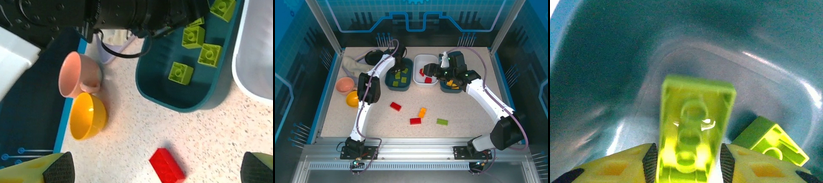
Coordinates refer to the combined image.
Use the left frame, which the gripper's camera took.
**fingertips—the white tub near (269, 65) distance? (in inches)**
~10.6 inches

